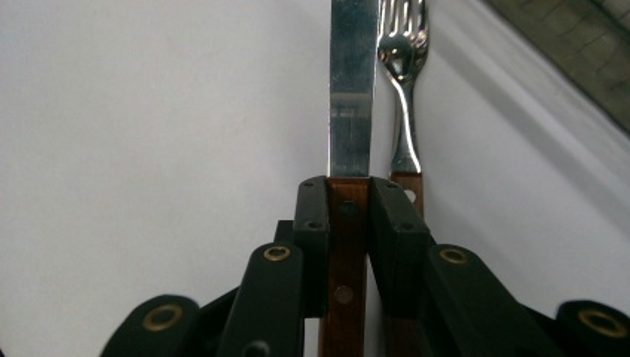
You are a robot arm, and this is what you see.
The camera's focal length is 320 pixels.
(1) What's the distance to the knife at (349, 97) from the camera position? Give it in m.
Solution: 0.089 meters
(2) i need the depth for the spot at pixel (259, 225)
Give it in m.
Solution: 0.140 meters
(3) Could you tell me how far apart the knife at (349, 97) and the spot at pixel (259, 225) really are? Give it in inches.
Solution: 2.9 inches
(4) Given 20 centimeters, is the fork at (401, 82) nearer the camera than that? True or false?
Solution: true
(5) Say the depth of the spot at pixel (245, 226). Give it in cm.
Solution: 14.1 centimeters
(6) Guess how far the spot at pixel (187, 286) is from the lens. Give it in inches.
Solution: 5.5 inches
